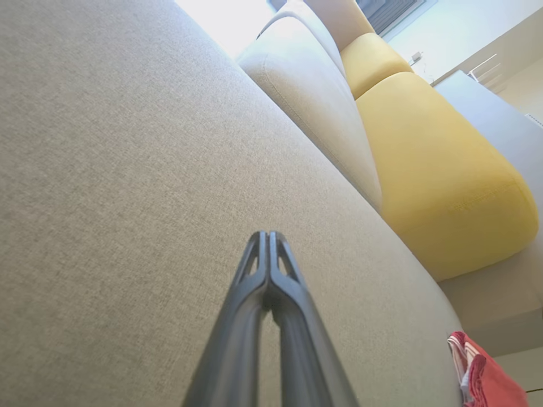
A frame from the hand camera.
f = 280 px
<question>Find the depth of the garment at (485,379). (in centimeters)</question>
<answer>approx. 42.0 cm</answer>
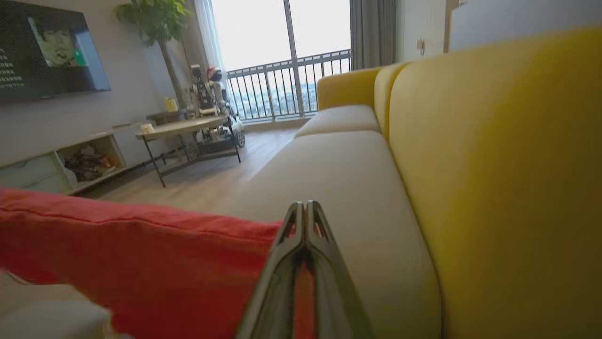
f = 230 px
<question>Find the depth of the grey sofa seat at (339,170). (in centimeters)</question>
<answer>approx. 83.9 cm</answer>
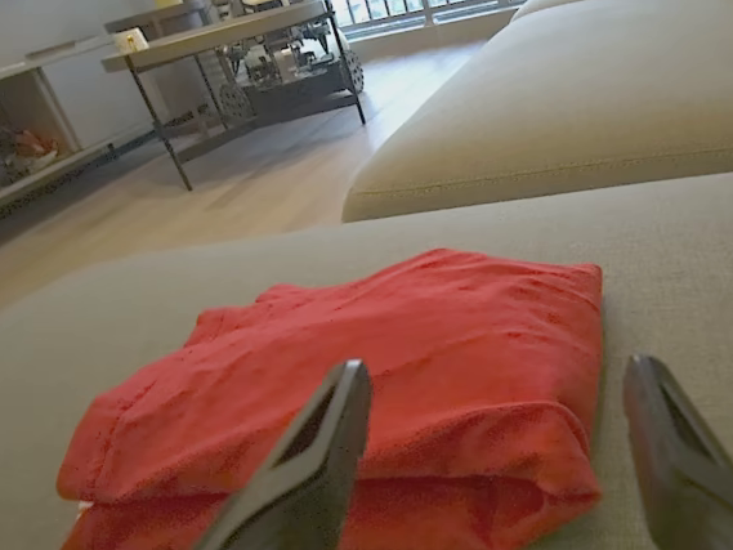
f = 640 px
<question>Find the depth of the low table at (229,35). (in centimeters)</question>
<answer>approx. 218.6 cm</answer>
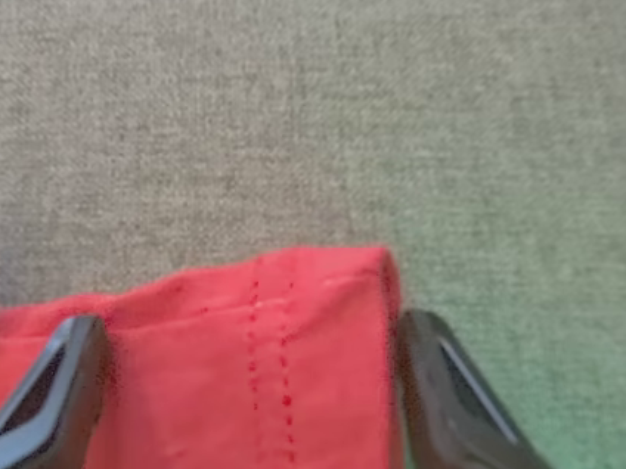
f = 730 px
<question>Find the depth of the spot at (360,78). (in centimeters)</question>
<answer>approx. 13.2 cm</answer>
